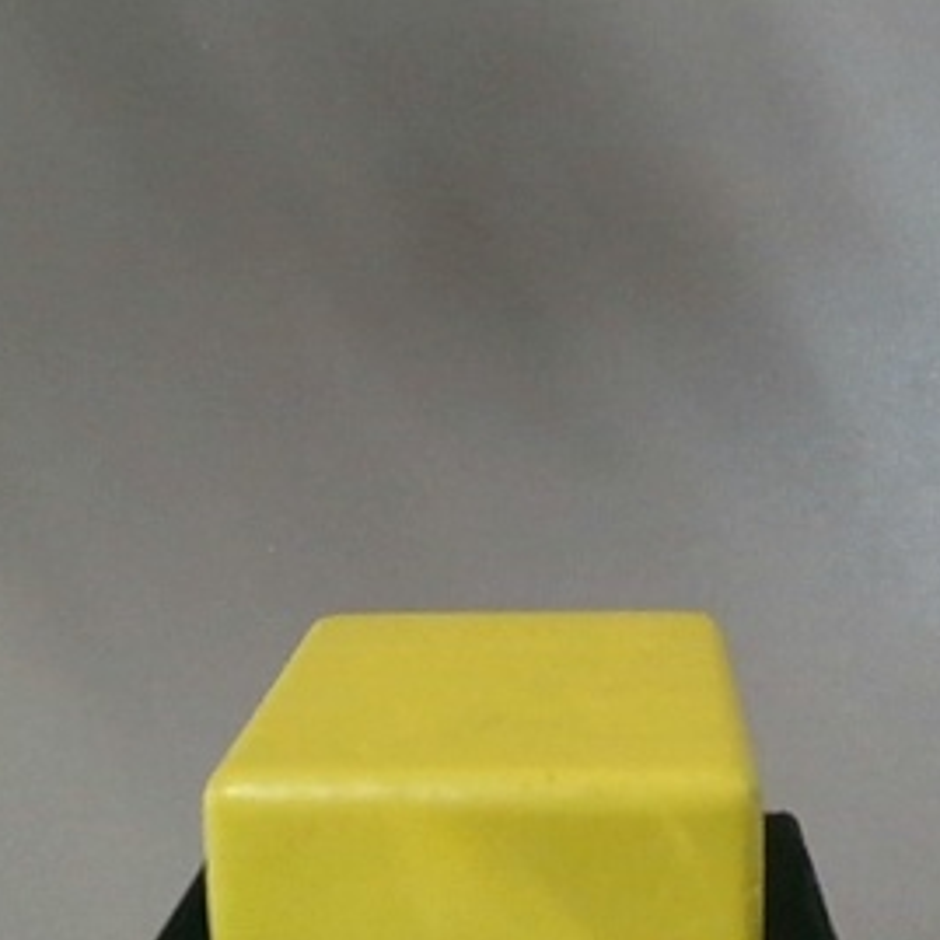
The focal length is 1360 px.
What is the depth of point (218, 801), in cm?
12.3
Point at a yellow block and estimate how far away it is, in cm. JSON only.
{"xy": [487, 822], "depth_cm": 12.2}
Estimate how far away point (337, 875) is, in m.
0.12
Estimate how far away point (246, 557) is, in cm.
40.0
